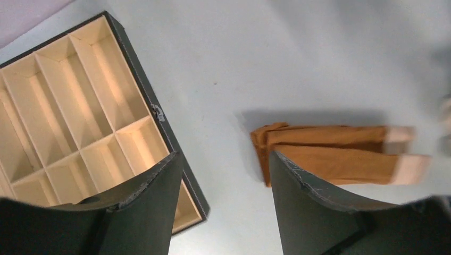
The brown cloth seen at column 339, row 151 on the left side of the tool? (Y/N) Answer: N.
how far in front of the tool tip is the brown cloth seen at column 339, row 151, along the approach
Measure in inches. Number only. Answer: 4
